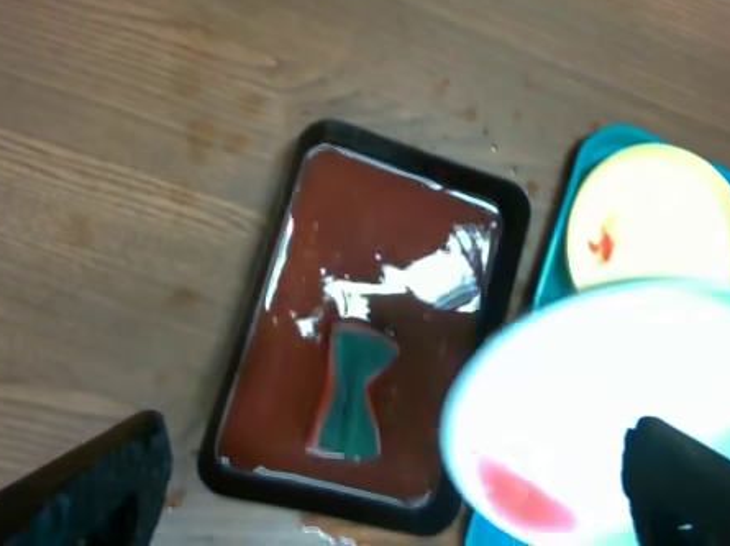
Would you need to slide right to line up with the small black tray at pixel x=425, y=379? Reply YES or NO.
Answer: YES
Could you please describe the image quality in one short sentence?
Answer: The image is somewhat blurry, and the white object at the lower right is overexposed.
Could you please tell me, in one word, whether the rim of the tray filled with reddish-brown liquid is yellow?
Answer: Black
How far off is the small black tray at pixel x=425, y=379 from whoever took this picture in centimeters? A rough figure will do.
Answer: Approx. 42 cm
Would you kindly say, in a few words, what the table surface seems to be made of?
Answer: Wood, or a wood-look material
